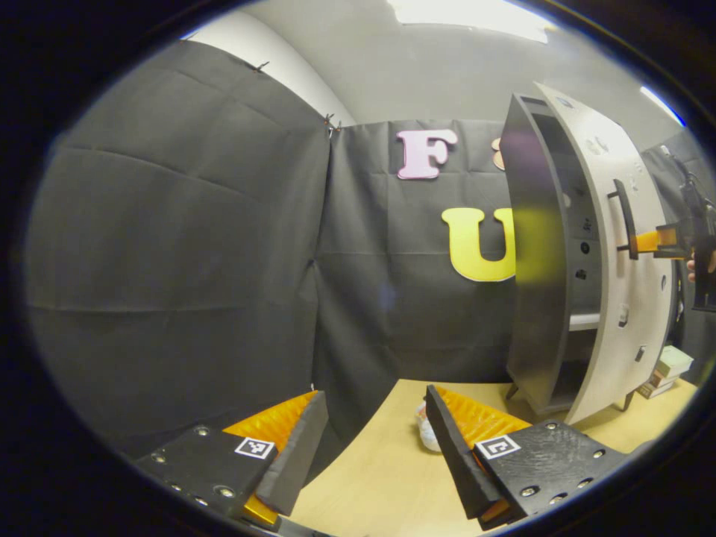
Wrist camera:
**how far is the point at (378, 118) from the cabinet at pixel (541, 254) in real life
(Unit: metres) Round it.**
2.82m

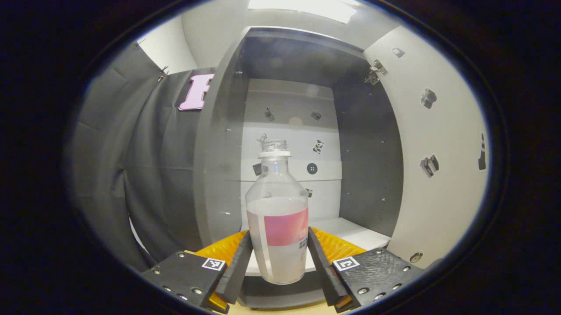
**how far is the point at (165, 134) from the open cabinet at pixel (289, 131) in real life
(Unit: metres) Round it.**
0.65m

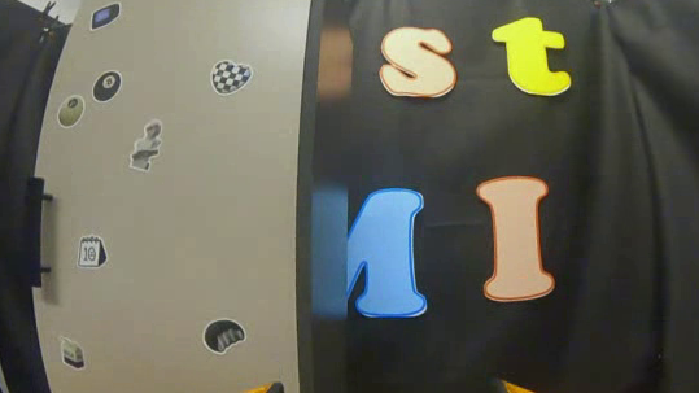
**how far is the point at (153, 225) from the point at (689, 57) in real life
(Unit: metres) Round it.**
1.02m

